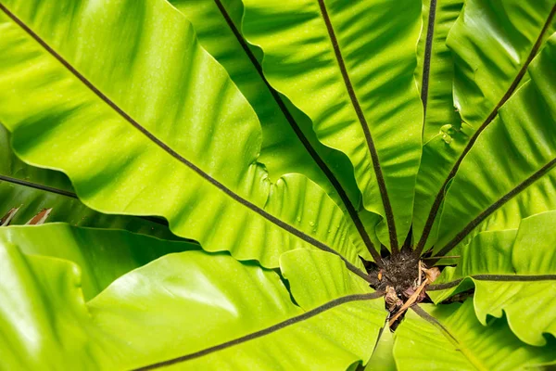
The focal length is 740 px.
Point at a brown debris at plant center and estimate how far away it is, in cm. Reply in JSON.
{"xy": [401, 282], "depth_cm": 92.1}
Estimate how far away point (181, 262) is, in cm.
73.6
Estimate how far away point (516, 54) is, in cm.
83.5
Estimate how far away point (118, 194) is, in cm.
72.5
